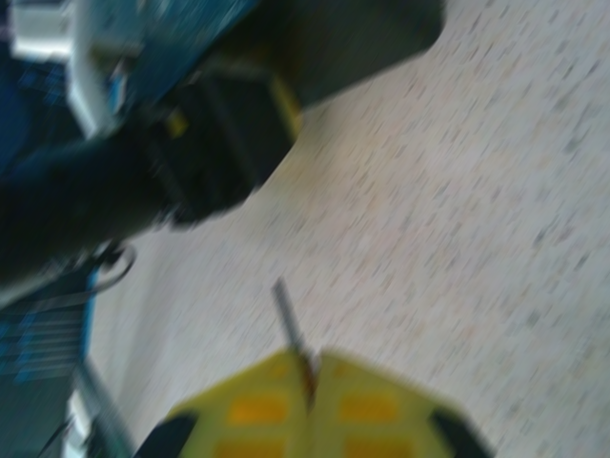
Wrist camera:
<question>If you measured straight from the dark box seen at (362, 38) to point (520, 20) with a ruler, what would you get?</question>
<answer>6.6 centimeters</answer>
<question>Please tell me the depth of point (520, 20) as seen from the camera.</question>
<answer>15.7 centimeters</answer>
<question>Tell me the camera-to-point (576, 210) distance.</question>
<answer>13.7 centimeters</answer>
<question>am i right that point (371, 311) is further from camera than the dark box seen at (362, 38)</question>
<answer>Yes</answer>
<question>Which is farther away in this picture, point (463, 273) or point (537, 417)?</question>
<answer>Point (463, 273)</answer>
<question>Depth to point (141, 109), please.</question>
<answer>16.8 centimeters</answer>
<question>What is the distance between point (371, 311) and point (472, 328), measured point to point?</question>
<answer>5.6 centimeters</answer>
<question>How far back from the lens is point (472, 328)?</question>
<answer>16.2 centimeters</answer>
